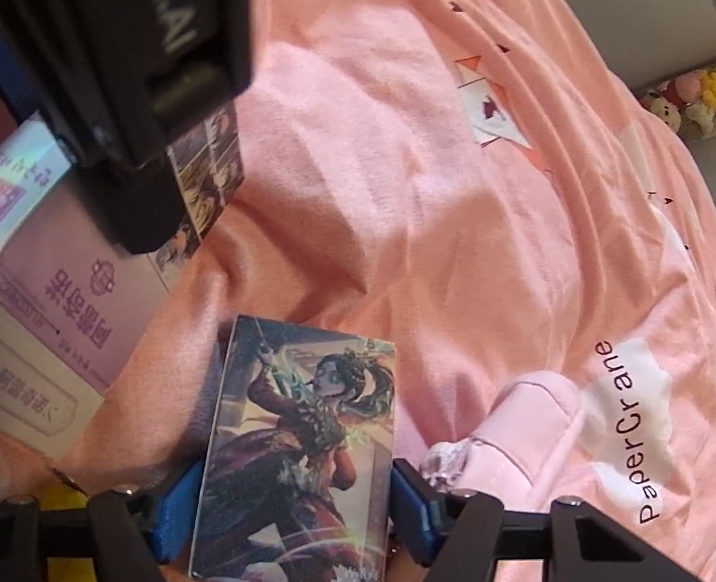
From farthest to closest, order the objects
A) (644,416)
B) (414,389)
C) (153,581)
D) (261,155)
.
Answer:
1. (644,416)
2. (414,389)
3. (261,155)
4. (153,581)

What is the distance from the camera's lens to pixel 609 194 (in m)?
0.360

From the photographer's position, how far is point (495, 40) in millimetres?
328

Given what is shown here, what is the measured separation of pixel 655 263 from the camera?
0.399m

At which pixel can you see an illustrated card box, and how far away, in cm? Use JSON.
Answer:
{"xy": [306, 443], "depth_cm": 13.9}

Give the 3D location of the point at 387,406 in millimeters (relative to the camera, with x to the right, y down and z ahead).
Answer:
(10, 36, 151)

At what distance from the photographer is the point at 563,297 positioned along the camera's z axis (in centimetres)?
29.9

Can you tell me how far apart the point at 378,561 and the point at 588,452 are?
0.977 feet

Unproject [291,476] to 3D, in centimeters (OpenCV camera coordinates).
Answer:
(-1.9, 5.3, 13.3)

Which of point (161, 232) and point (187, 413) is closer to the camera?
point (161, 232)

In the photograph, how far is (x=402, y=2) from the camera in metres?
0.275

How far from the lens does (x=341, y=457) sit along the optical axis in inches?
5.48

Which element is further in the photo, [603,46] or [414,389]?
[603,46]

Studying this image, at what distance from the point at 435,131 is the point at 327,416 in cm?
15.3

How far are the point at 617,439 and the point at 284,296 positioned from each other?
0.329 m

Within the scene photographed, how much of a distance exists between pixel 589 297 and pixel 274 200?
291mm

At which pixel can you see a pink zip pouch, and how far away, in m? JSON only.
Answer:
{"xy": [521, 437], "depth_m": 0.165}

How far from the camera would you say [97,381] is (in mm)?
115

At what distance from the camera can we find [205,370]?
14.6cm
